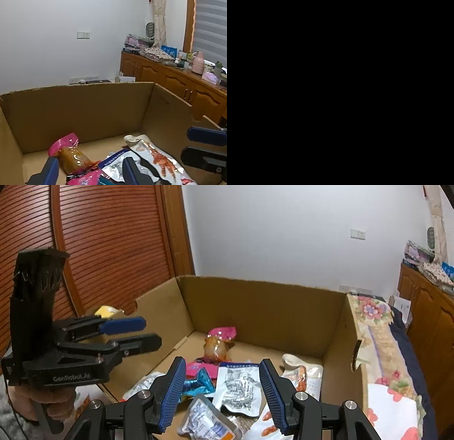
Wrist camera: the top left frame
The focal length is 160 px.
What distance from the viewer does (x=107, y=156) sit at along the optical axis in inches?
10.86

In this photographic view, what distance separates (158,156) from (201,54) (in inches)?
61.18

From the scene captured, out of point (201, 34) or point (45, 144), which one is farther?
point (201, 34)

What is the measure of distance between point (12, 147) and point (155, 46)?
2.039m

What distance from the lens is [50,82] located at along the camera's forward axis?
6.095ft

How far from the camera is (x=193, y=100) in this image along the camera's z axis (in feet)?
4.351

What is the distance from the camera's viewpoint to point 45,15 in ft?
4.949

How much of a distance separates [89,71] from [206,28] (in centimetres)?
167.5

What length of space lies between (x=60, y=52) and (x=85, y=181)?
5.953 feet

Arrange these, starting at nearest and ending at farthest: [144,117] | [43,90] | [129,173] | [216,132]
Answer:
[129,173] < [216,132] < [43,90] < [144,117]

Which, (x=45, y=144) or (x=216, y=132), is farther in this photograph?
(x=45, y=144)

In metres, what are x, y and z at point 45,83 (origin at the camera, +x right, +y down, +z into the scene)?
(-0.856, -0.136, 1.821)

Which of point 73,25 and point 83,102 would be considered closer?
point 83,102

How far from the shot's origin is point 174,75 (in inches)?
59.33

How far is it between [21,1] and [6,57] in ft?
2.197

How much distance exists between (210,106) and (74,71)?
1.631 metres

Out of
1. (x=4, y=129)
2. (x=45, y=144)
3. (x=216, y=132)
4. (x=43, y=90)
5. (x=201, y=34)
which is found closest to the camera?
(x=216, y=132)

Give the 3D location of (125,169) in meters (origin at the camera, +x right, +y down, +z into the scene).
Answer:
(0.010, 0.056, 0.104)

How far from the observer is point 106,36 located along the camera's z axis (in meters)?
2.021

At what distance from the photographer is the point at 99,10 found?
1.824 meters

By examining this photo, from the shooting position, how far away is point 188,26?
5.443ft

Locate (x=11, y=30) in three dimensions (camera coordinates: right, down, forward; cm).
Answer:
(-108.1, -75.4, 134.8)

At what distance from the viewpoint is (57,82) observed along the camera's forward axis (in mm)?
1917
